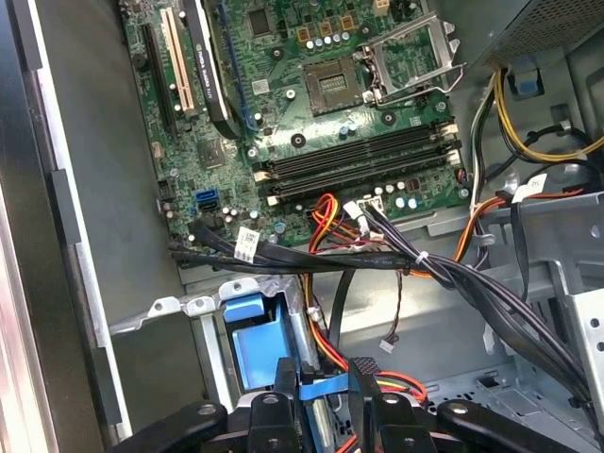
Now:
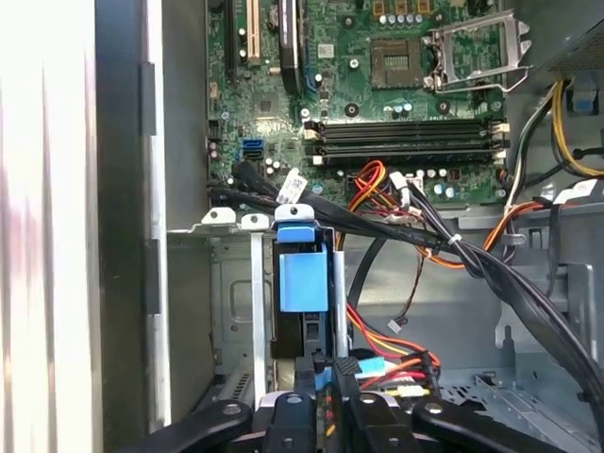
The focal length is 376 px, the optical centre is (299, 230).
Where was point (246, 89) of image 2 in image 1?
[189, 141]
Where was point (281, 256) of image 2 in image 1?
[234, 333]
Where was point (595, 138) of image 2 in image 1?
[546, 117]
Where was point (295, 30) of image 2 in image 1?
[218, 82]
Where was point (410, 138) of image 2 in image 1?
[362, 157]
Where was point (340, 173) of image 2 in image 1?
[298, 207]
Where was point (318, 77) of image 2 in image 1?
[257, 116]
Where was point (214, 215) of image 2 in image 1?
[159, 307]
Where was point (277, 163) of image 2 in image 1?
[235, 210]
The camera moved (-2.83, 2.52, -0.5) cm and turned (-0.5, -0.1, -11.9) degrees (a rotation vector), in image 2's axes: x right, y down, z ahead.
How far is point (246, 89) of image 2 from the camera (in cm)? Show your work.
Same point in image 1: (189, 141)
Lens distortion: small
Without the rotation = (189, 141) rotated by (0.5, 0.1, 11.9) degrees = (211, 117)
Disparity in x = 211 − 246 = -35 px
Pixels from centre = 211 − 299 = -88 px
Depth = (focal length × move right − pixels from centre × move ahead) ÷ disparity = (376 × (-2.83) − (-88) × (-0.5)) ÷ (-35) = (-1064.08 − 44) ÷ (-35) = -1108.08 ÷ (-35) = 31.7 cm
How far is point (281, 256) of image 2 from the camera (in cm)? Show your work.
Same point in image 1: (234, 333)
Lens distortion: small
Without the rotation = (234, 333) rotated by (0.5, 0.1, 11.9) degrees = (215, 314)
Disparity in x = 215 − 281 = -66 px
Pixels from centre = 215 − 299 = -84 px
Depth = (focal length × move right − pixels from centre × move ahead) ÷ disparity = (376 × (-2.83) − (-84) × (-0.5)) ÷ (-66) = (-1064.08 − 42) ÷ (-66) = -1106.08 ÷ (-66) = 16.8 cm
